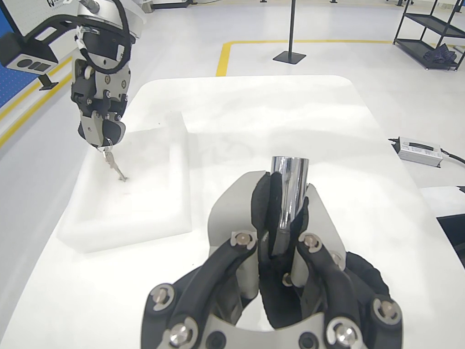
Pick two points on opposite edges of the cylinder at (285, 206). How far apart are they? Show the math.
Real size ≈ 4.8 cm
Opposite edges: (281, 253), (290, 157)
Size in the image = √((290 − 281)² + (253 − 157)²) = 96 px
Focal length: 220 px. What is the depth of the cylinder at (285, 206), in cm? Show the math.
Distance from the camera = focal length × real size ÷ size in the image = 220 × 4.8 ÷ 96 = 11.0 cm
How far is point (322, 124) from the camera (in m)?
0.493
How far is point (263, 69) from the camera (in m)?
2.163
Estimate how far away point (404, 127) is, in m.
1.566
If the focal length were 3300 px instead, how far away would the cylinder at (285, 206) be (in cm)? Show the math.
Distance from the camera = focal length × real size ÷ size in the image = 3300 × 4.8 ÷ 96 = 165.0 cm
